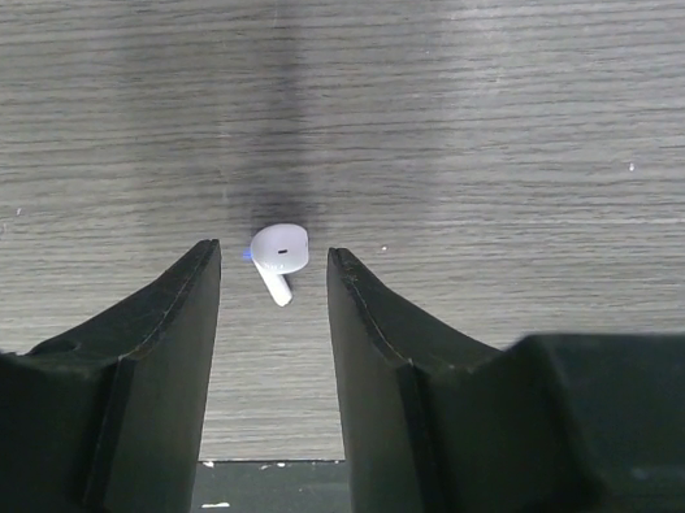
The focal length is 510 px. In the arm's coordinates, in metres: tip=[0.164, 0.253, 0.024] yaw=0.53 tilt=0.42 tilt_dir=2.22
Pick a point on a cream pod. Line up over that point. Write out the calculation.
Cream pod: at (281, 246)
Where the gripper would land: (272, 260)
Offset right in the image ≈ 0.003 m
Offset up in the image ≈ 0.004 m
Image right, in the arm's axes = (cos(yaw), sin(yaw)) = (cos(0.53), sin(0.53)) = (0.863, 0.506)
Image up, in the arm's axes = (-sin(yaw), cos(yaw)) = (-0.506, 0.863)
Move = offset right × image right + offset up × image up = 0.003 × (0.863, 0.506) + 0.004 × (-0.506, 0.863) = (0.001, 0.005) m
New position = tip + move = (0.164, 0.253) + (0.001, 0.005) = (0.165, 0.258) m
Distance to move = √(0.001² + 0.005²) = 0.005 m
Lined up before moving (within 0.02 m)? 0.005 < 0.02, so yes
